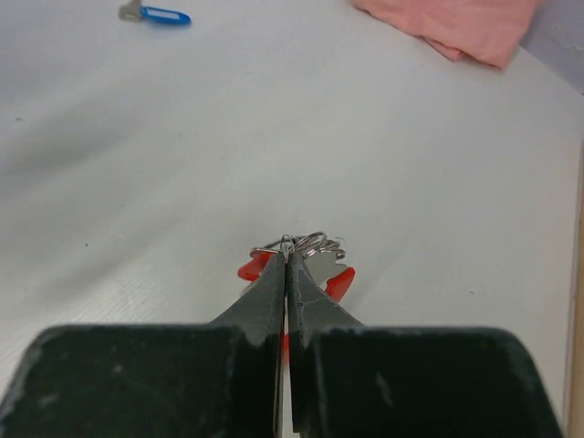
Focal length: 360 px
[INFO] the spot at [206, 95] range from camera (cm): 33.2
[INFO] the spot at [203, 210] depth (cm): 28.8
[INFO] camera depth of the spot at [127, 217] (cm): 27.3
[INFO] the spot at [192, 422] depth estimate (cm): 2.9
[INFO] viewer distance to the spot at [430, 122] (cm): 37.5
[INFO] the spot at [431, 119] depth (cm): 37.7
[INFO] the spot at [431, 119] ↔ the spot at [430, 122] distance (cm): 0.5
